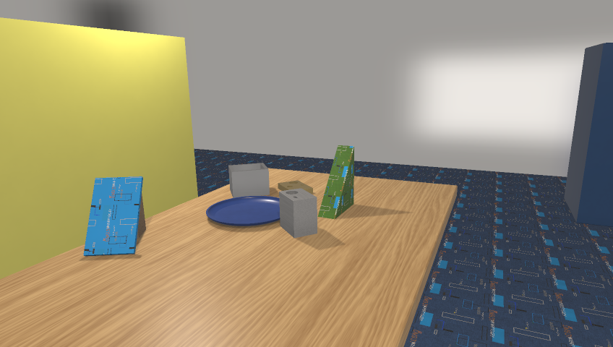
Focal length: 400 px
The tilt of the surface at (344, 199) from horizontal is 89 deg.
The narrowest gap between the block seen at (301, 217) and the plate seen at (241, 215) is 0.7 cm.
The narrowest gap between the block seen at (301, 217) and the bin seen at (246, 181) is 21.7 cm.
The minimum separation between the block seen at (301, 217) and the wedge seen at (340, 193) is 4.5 cm.
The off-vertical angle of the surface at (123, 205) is 36 deg.
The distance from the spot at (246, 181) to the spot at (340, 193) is 26.3 cm.
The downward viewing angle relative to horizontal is 14 deg.
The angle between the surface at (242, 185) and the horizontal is 90 deg.
